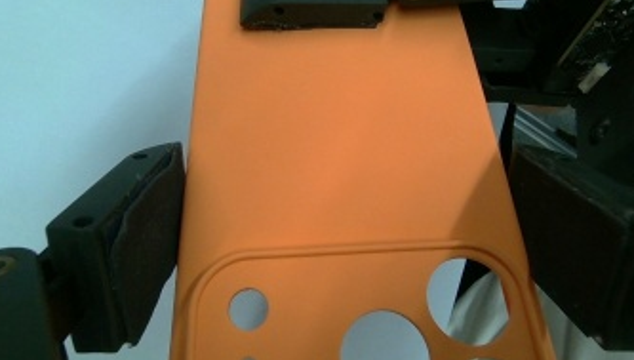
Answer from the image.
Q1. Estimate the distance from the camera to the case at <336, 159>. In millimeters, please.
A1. Approximately 93 millimetres.

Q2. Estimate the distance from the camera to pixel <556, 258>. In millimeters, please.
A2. Approximately 79 millimetres.

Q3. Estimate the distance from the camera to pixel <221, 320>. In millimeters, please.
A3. Approximately 81 millimetres.

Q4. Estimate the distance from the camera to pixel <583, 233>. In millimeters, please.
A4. Approximately 72 millimetres.

